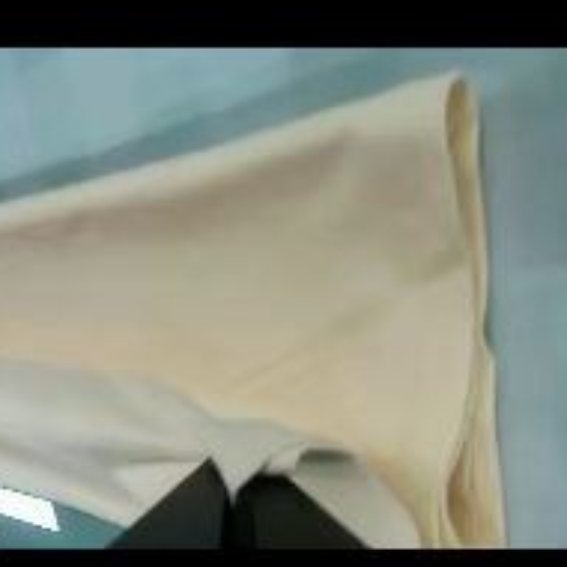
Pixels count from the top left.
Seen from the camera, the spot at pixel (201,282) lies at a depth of 27.9 cm.
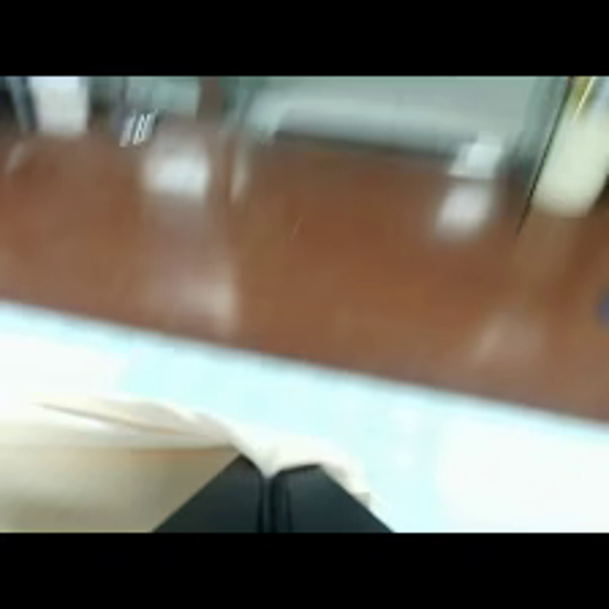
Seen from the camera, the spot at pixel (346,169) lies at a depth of 124.6 cm.
